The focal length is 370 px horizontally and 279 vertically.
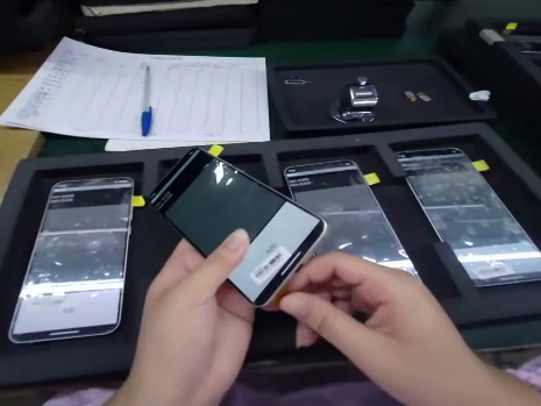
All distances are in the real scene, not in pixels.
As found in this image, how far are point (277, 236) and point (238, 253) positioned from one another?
2.7 cm

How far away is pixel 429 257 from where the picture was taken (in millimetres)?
336

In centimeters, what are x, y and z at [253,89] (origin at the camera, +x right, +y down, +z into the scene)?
(-2.2, -19.5, 45.8)

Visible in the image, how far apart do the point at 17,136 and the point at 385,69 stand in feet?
1.56

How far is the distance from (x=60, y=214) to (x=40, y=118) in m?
0.16

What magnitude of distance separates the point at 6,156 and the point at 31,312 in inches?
7.72

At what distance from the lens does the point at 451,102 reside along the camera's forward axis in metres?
0.45

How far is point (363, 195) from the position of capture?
366 mm

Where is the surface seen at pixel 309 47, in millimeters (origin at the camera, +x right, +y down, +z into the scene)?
(65, -325, 538)

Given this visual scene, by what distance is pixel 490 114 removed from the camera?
43.8 centimetres

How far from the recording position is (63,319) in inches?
11.84

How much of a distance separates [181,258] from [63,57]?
1.313 feet

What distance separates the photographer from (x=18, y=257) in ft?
1.02

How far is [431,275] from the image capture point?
329 mm

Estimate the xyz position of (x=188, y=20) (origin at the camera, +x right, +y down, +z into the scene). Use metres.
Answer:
(-0.116, -0.337, 0.452)

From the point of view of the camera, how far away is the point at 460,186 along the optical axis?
15.03 inches

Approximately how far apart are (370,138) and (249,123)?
0.14 metres

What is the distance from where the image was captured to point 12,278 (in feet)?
1.00
